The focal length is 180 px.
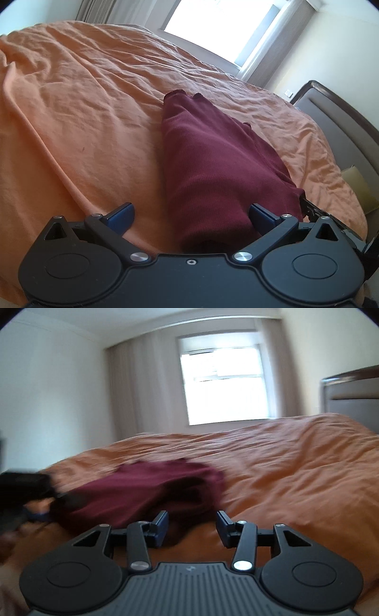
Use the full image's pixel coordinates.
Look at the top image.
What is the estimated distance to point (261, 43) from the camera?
2137 mm

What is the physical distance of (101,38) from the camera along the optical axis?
411mm

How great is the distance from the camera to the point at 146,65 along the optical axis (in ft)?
1.31

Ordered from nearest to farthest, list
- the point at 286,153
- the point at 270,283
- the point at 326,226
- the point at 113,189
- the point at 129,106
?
the point at 270,283 < the point at 326,226 < the point at 113,189 < the point at 129,106 < the point at 286,153

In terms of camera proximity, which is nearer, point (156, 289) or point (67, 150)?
point (156, 289)

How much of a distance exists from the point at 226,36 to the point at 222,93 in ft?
8.67

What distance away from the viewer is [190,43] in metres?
2.23

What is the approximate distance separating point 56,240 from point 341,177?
2.904 feet

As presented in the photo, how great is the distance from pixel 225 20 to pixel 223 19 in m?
0.04

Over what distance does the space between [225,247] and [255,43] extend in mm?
3244

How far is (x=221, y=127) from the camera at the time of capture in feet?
0.84

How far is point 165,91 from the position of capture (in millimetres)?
351

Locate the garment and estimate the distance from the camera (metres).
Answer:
(213, 160), 0.167 metres

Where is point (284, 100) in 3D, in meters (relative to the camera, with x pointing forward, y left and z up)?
(0.938, -0.570, 0.383)

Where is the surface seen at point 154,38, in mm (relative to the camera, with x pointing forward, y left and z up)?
(536, 142, 469)

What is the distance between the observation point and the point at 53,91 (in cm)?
17.5

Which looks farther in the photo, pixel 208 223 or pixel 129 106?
pixel 129 106

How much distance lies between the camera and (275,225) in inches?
3.89
